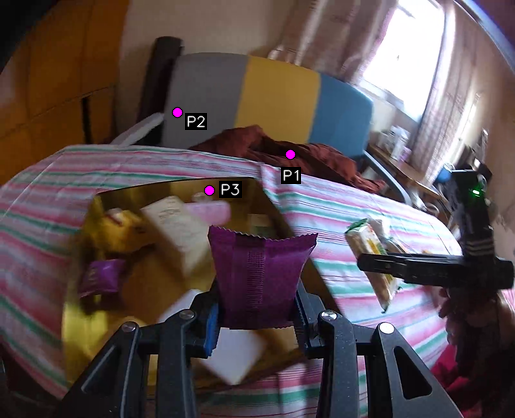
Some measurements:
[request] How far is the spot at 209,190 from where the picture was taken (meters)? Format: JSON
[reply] {"result_m": 0.318}
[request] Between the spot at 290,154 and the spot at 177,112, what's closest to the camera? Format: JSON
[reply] {"result": "spot at 290,154"}
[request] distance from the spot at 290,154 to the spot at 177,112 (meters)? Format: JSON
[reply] {"result_m": 0.643}
